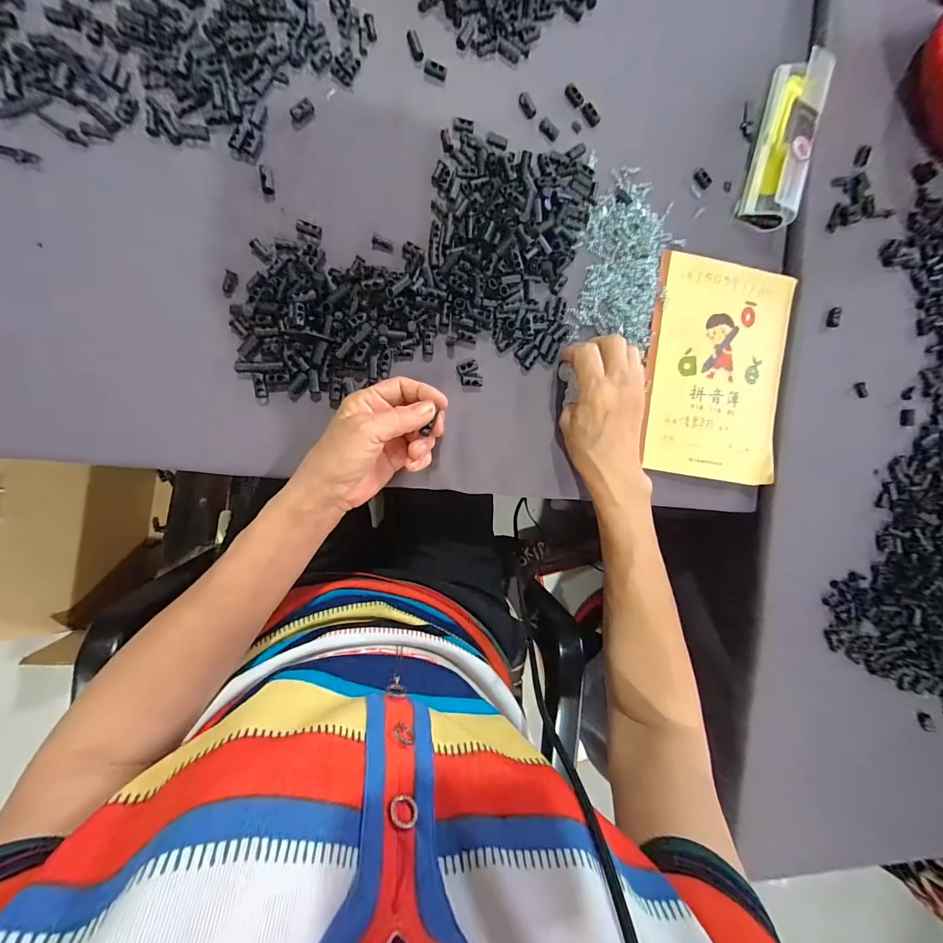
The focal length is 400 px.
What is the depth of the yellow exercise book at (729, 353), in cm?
38.4
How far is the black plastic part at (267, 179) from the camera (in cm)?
30.9
